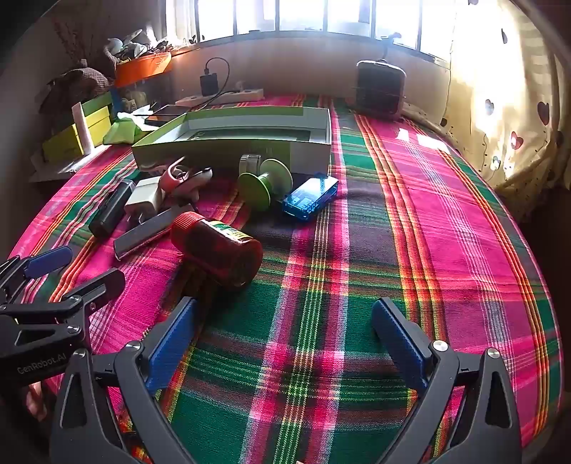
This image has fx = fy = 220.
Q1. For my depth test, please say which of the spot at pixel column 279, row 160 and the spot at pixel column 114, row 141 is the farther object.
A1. spot at pixel column 114, row 141

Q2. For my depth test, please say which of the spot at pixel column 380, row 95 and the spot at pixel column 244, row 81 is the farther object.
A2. spot at pixel column 244, row 81

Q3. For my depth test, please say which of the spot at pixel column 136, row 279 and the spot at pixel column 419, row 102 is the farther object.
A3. spot at pixel column 419, row 102

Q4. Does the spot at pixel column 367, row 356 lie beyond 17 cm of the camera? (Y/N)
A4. N

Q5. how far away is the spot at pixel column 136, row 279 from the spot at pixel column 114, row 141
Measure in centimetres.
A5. 38.4

